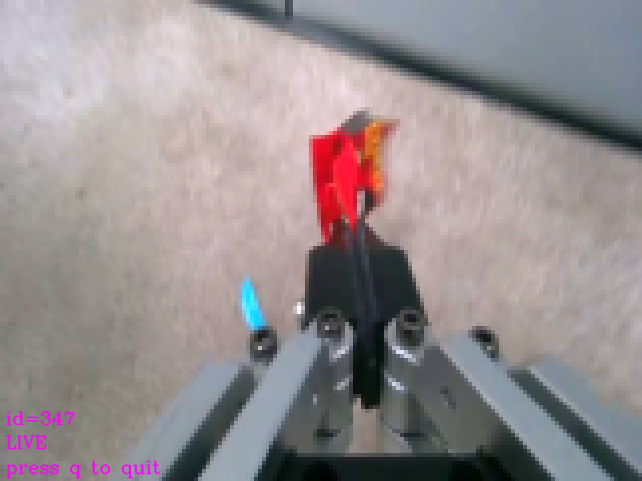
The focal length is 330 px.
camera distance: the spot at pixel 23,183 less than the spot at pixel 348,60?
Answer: Yep
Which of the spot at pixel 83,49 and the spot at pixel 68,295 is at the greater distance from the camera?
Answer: The spot at pixel 83,49
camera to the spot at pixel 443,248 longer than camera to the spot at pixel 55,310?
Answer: Yep
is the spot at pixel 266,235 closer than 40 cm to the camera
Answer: Yep
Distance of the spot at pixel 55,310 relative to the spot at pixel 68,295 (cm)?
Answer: ~1.1 cm
